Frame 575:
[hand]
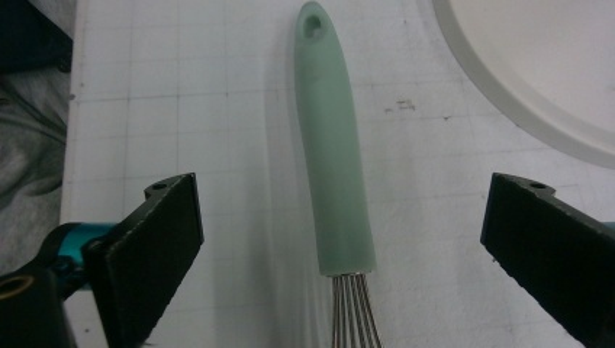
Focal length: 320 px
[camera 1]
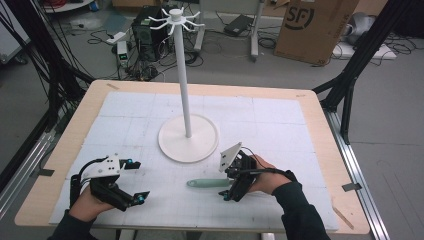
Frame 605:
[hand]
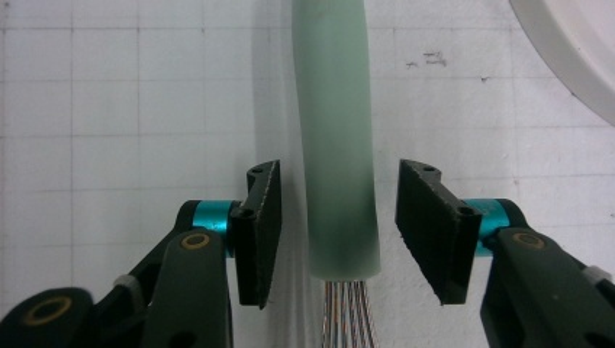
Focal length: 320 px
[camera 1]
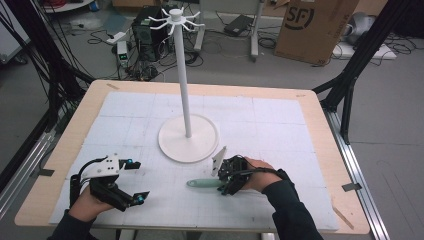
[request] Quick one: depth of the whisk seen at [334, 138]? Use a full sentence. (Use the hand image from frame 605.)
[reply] The camera is separated from the whisk seen at [334, 138] by 0.09 meters.
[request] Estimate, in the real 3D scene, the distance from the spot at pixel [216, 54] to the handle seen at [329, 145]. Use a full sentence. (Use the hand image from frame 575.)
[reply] The straight-line distance between the spot at pixel [216, 54] and the handle seen at [329, 145] is 0.08 meters.
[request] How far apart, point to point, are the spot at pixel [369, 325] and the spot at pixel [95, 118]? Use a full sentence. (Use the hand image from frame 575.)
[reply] As the crow flies, the spot at pixel [369, 325] to the spot at pixel [95, 118] is 0.16 meters.
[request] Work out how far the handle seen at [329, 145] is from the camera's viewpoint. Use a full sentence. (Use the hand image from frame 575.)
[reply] The image puts the handle seen at [329, 145] at a depth of 0.12 meters.
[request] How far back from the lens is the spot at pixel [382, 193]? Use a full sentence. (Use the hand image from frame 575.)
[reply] The distance between the lens and the spot at pixel [382, 193] is 0.15 meters.
